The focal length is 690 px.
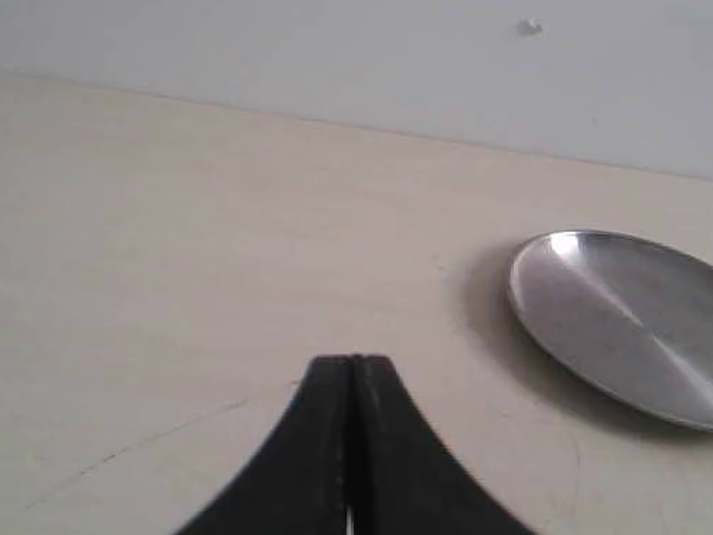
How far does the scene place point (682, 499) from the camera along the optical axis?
37.1 cm

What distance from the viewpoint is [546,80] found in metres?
0.66

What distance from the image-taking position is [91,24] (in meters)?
0.64

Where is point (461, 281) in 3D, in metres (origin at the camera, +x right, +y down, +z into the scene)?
(0.075, 0.010, 0.501)

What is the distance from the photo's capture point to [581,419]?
406mm

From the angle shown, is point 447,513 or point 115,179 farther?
point 115,179

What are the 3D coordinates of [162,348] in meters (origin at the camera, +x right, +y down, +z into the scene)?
(-0.112, 0.046, 0.400)

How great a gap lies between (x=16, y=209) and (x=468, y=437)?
0.35 metres

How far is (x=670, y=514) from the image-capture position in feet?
1.19

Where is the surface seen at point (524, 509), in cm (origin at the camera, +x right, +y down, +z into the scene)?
(8.2, 11.8, 35.1)

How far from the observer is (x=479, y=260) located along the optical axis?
0.53 meters

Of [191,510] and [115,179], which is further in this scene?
[115,179]

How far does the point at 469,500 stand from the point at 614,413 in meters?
0.37

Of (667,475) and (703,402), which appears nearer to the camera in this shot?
(667,475)

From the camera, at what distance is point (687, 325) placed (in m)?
0.49

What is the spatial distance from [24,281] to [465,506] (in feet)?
1.36

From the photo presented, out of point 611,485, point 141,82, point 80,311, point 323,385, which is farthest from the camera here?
point 141,82

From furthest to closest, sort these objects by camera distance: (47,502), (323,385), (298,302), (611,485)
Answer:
(298,302), (611,485), (47,502), (323,385)

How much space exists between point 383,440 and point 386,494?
0.48 inches

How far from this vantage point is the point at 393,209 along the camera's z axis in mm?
570

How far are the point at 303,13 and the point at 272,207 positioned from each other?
20.3cm

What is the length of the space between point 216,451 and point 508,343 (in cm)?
20.0

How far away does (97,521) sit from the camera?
31.1 centimetres
